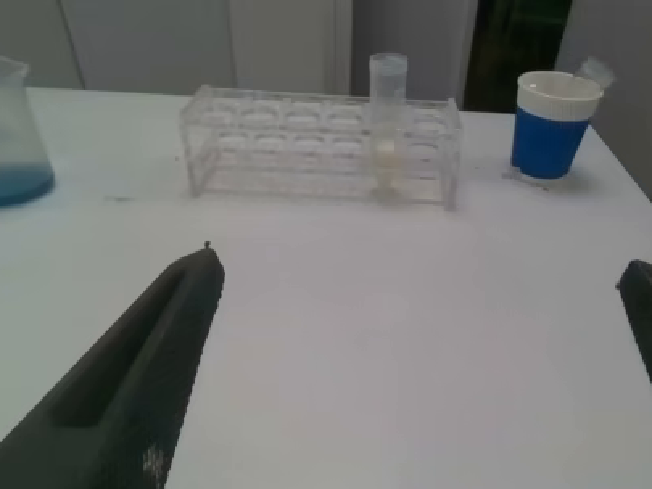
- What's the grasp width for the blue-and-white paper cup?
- 6.3 cm
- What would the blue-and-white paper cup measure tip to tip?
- 10.0 cm
